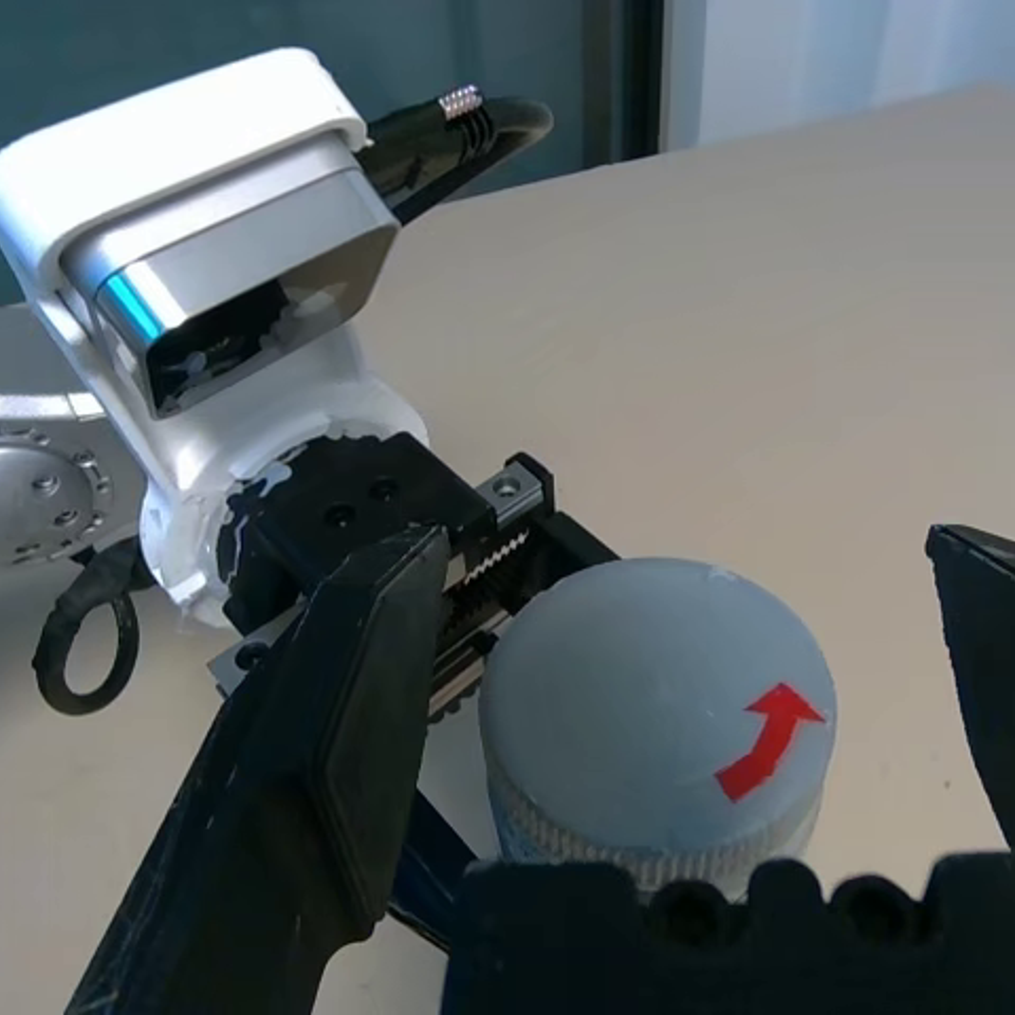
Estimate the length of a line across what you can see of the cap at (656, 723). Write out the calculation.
Physical size ≈ 5.1 cm
Edges: (483, 683), (827, 763)
Apparent size = √((827 - 483)² + (763 - 683)²) = 353 px
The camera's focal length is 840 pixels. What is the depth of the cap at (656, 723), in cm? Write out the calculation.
Distance from the camera = focal length × physical size / apparent size = 840 × 5.1 / 353 = 12.1 cm
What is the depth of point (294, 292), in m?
0.12
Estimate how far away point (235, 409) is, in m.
0.17
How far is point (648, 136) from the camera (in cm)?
148.3
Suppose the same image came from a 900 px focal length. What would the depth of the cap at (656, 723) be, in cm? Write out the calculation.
Distance from the camera = focal length × physical size / apparent size = 900 × 5.1 / 353 = 13.0 cm
